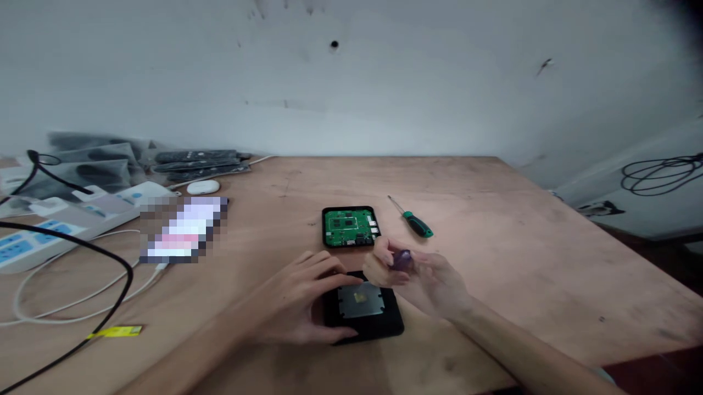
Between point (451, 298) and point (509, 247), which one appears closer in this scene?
point (451, 298)

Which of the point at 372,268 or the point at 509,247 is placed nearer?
the point at 372,268

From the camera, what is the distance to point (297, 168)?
48.2 cm

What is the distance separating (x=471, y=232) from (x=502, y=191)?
25.0 cm

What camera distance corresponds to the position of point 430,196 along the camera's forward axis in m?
0.446

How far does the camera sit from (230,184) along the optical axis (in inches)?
16.53

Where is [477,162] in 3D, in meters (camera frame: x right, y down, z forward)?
(0.440, -0.169, 0.600)

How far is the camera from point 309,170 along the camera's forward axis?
18.94 inches

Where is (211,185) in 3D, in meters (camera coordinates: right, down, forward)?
(-0.313, -0.038, 0.387)

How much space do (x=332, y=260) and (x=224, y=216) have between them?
0.291 metres

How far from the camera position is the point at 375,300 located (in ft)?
0.836

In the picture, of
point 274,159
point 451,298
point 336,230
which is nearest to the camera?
point 451,298

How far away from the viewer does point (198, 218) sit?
34.2 cm

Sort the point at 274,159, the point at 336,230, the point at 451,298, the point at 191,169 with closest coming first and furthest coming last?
the point at 451,298 < the point at 336,230 < the point at 191,169 < the point at 274,159

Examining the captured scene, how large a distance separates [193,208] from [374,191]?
38.5 cm

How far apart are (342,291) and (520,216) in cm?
47.4

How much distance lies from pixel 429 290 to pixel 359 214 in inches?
8.20

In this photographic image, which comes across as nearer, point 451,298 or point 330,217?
point 451,298

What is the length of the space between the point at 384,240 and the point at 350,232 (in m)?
0.121

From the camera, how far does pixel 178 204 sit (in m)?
0.318

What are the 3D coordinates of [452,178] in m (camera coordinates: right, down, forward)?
(0.303, -0.081, 0.512)

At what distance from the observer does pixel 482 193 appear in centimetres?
47.5

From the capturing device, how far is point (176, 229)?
318mm
